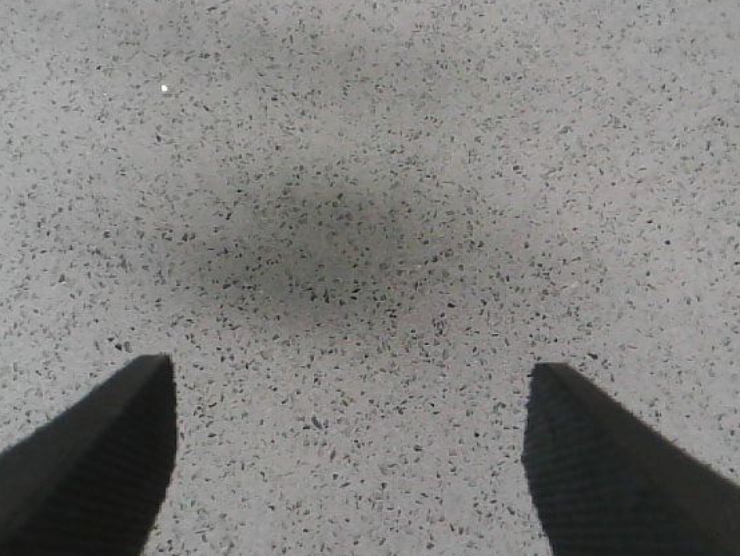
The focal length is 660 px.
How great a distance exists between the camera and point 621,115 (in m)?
0.296

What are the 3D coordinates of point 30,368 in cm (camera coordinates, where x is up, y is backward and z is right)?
(-3.6, -26.3, -13.5)

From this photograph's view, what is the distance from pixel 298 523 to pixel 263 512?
0.014m

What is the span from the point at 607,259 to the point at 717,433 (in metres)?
0.078

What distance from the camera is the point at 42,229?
0.908ft

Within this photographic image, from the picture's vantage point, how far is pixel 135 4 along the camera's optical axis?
0.304 m

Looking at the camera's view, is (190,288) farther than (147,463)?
Yes

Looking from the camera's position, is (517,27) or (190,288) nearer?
(190,288)

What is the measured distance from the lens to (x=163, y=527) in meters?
0.249

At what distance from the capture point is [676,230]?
0.283m

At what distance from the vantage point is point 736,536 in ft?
0.224

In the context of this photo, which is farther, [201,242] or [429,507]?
[201,242]

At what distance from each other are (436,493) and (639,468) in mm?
181

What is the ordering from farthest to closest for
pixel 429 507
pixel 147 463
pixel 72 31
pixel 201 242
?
pixel 72 31 → pixel 201 242 → pixel 429 507 → pixel 147 463

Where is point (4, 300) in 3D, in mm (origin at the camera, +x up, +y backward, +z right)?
(-9, -269, -150)

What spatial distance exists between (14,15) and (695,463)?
0.332 m

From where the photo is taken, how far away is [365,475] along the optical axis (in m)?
0.255

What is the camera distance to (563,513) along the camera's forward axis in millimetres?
104

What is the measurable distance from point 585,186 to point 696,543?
0.777ft

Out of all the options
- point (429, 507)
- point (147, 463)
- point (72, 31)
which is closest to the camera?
point (147, 463)

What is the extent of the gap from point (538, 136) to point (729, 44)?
103mm

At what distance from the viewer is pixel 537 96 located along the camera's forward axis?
0.977ft

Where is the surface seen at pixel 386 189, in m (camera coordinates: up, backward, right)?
(0.039, -0.285, 0.007)
